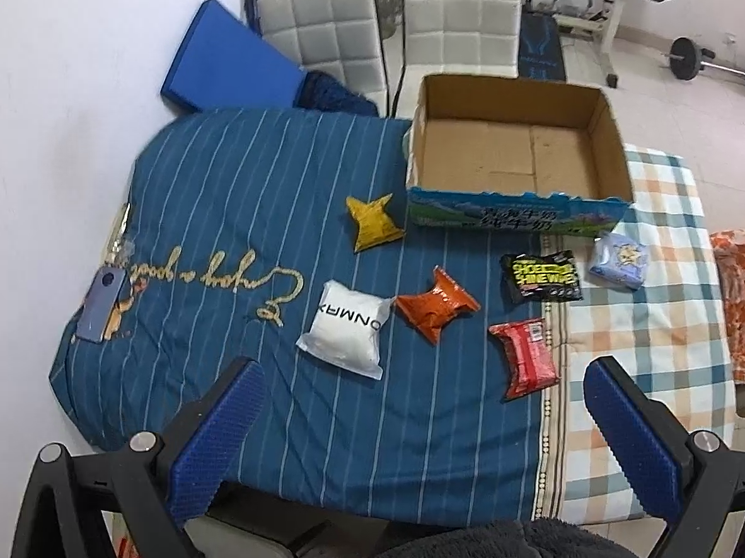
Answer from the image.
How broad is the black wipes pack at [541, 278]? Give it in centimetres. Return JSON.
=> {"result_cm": 6.3}
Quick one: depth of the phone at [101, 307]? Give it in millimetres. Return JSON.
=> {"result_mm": 474}
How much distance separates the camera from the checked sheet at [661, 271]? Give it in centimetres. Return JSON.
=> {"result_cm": 51.0}
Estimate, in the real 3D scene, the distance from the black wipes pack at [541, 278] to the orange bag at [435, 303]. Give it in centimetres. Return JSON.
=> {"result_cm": 15.0}
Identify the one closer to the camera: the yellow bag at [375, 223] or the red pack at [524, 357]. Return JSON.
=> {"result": "red pack"}
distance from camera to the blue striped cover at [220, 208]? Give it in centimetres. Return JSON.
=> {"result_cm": 57.1}
